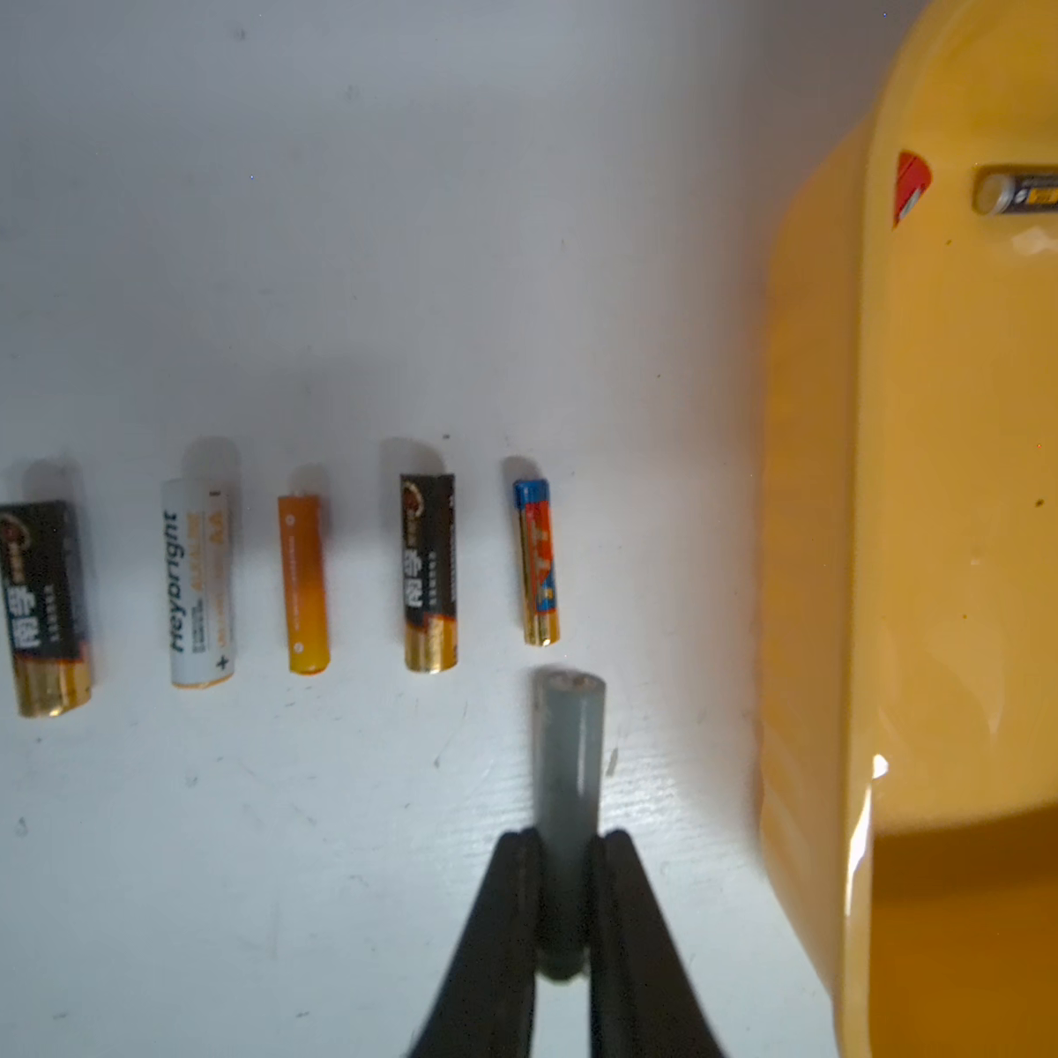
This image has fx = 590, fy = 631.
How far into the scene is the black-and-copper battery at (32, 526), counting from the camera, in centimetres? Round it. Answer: The black-and-copper battery at (32, 526) sits about 14 centimetres away.
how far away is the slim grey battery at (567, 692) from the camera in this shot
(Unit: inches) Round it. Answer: Maybe 4 inches.
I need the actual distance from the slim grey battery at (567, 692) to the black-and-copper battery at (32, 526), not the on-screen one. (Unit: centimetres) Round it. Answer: Approximately 14 centimetres.
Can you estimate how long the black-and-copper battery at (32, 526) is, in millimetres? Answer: Roughly 49 millimetres at its longest.
